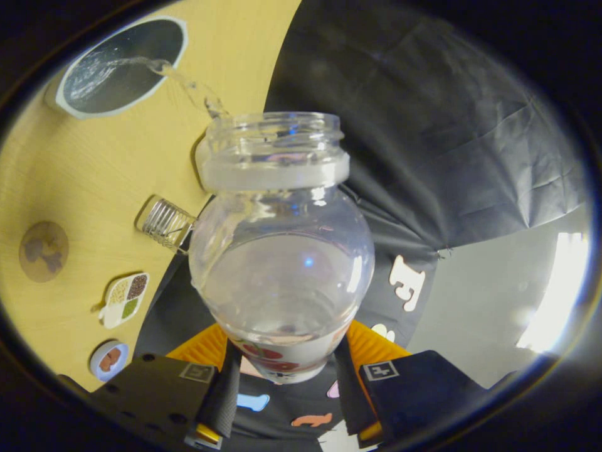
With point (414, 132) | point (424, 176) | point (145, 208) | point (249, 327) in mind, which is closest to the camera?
point (249, 327)

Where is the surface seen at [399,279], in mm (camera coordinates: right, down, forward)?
(593, 357, 1101)

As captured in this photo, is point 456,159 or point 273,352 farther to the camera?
point 456,159

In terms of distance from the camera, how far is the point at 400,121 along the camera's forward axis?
63.0cm

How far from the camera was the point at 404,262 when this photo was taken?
1164 millimetres

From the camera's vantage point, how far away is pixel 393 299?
3.401 feet

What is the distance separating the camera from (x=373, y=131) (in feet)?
2.417

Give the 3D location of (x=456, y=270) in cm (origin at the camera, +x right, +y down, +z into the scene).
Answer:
(123.3, 37.8, 124.3)

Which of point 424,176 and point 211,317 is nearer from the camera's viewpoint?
point 211,317

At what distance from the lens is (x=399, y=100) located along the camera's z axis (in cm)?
53.7

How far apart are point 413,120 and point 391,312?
1098 mm

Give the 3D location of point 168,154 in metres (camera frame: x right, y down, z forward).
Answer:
(-0.242, -0.155, 0.304)

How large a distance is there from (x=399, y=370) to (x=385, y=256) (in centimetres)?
115.3

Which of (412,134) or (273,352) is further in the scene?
(412,134)

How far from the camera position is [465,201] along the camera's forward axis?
32.50 inches

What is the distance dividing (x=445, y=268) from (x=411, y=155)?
1114 millimetres

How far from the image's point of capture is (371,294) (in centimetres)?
98.1

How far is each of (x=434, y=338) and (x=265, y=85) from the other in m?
1.944

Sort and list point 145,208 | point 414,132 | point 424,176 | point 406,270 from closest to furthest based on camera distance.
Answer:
point 145,208, point 414,132, point 424,176, point 406,270

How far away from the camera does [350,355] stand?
0.271 ft

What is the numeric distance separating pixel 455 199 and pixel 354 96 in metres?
0.763

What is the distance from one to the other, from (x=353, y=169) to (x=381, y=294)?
30.63 inches

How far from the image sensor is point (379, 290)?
3.316 feet
